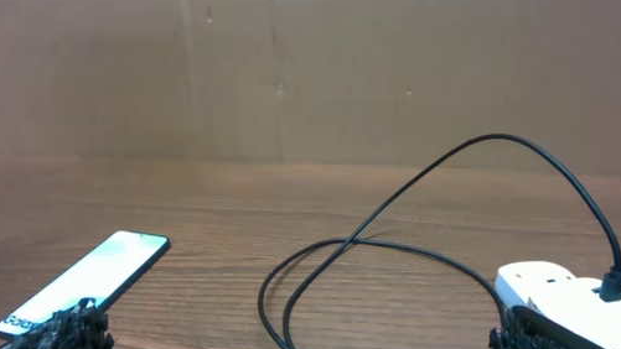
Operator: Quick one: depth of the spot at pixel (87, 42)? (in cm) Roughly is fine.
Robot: 65 centimetres.
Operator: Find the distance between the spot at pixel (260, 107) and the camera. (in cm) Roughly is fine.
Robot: 64 centimetres.
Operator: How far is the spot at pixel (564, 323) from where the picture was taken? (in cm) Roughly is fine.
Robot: 26 centimetres.
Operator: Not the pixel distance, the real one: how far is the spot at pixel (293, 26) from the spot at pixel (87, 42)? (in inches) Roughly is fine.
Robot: 14 inches.
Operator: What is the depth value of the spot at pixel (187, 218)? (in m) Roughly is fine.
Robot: 0.51 metres.
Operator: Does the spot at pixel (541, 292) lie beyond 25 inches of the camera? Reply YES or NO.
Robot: NO.
